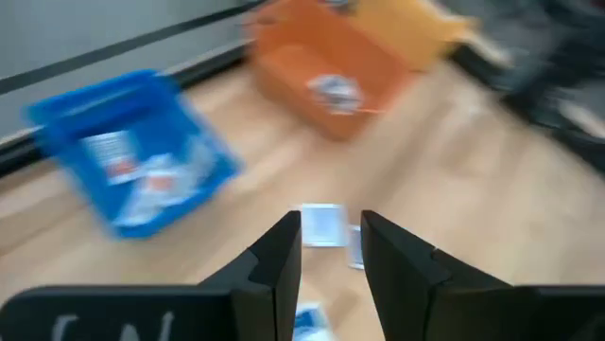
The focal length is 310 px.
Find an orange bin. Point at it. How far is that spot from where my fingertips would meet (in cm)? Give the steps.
Where the fingertips would meet: pixel (333, 226), depth ≈ 11.0 cm
Orange bin: pixel (309, 44), depth ≈ 47.8 cm
Forward = object depth − fingertip depth = 47.8 − 11.0 = 36.8 cm
Right of the fingertips ≈ -0.3 cm
Down from the fingertips ≈ -22.1 cm
Distance = √(forward² + right² + down²) = √(36.8² + (-0.3)² + (-22.1)²) = 42.9 cm
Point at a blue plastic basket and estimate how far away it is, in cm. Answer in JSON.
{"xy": [133, 103], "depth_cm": 32.4}
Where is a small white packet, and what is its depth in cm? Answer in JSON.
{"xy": [110, 147], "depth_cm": 31.2}
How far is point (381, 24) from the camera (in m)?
0.532
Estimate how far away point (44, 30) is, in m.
1.379
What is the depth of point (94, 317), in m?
0.033
